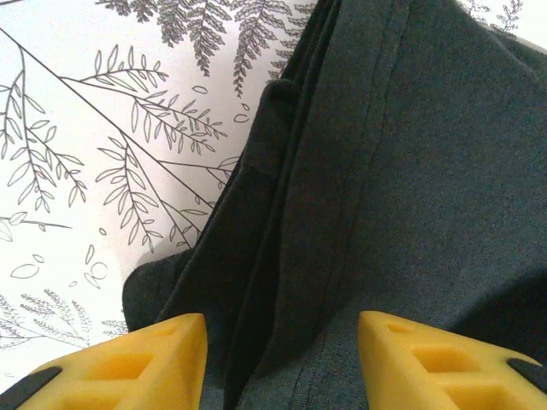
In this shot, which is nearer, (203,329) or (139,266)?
(203,329)

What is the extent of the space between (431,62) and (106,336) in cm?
15.2

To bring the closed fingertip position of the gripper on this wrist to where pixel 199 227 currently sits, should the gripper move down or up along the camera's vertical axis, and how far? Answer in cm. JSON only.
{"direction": "up", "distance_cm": 2.6}

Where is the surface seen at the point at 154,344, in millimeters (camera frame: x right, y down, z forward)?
(-27, 31, 73)

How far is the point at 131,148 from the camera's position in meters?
0.113

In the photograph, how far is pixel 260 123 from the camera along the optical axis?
0.116 metres

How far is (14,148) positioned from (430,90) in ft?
0.469

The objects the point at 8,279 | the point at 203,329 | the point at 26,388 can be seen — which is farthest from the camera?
the point at 8,279

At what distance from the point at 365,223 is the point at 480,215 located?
1.90 inches

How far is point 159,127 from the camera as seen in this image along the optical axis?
0.374 ft

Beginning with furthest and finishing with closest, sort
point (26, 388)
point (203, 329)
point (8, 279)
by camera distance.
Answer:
point (8, 279)
point (203, 329)
point (26, 388)

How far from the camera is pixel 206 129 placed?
0.117 metres

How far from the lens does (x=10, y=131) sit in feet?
0.350

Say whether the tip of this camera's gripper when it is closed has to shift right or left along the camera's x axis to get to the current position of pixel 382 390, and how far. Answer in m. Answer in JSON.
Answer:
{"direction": "right", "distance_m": 0.022}

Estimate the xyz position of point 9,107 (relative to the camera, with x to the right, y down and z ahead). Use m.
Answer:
(-0.086, -0.032, 0.106)

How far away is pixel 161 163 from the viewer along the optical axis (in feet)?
0.379

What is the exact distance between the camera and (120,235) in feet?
0.380

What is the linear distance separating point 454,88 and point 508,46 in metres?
0.027

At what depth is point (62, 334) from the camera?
116 millimetres

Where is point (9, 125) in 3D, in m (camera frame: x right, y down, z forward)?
(-0.086, -0.026, 0.106)

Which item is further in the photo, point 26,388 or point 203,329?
point 203,329

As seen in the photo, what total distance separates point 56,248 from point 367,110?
11.8 centimetres

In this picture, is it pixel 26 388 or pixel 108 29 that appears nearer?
pixel 26 388

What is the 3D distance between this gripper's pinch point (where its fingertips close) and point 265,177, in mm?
51

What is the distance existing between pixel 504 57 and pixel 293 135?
0.083 metres

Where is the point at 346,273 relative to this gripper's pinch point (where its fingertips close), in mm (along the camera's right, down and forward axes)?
(24, -9, 29)

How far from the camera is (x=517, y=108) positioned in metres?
0.121
